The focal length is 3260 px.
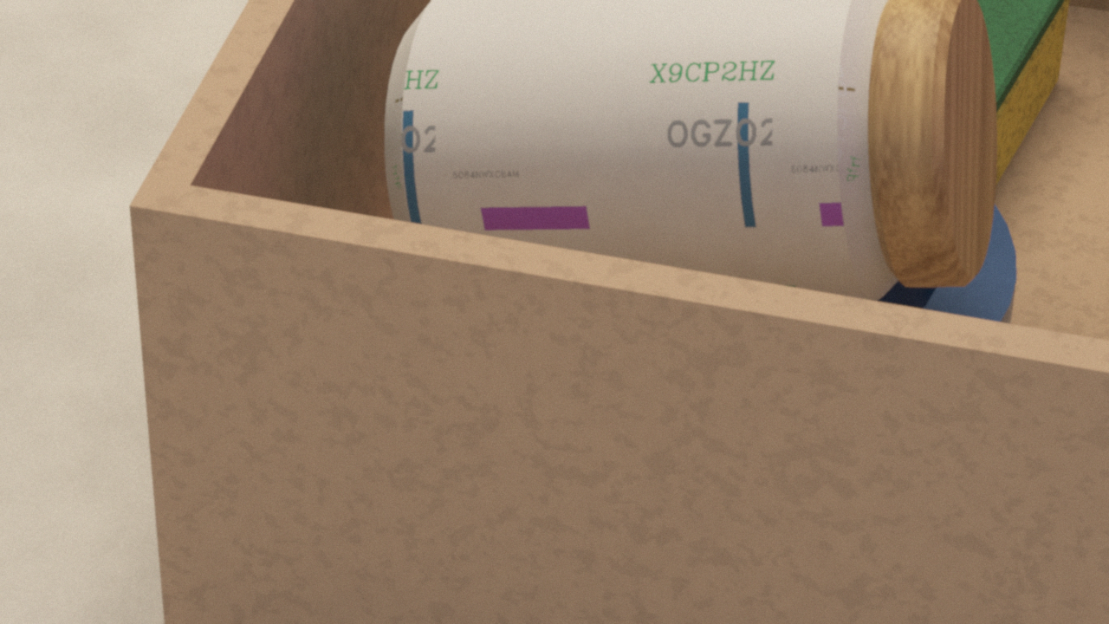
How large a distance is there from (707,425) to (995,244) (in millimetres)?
133

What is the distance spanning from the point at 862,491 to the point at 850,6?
0.099m

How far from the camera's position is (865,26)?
0.641 meters

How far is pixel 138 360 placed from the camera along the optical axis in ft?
2.495

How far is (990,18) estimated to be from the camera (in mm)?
809

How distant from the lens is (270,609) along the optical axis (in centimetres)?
66.9

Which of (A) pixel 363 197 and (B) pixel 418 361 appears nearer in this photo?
(B) pixel 418 361

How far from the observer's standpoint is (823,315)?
58.8 centimetres

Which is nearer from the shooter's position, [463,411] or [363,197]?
[463,411]

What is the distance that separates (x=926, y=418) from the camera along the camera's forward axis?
59.4cm

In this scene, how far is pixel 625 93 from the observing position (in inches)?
25.41

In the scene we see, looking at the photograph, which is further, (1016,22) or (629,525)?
(1016,22)

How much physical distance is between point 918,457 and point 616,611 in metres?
0.078

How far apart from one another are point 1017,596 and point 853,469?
0.041m

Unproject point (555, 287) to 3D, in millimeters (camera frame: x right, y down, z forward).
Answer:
(0, -5, 597)

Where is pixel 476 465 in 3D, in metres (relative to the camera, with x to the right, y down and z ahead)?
(-0.015, 0.030, 0.629)

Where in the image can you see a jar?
(706, 134)

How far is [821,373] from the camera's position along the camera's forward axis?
0.594m
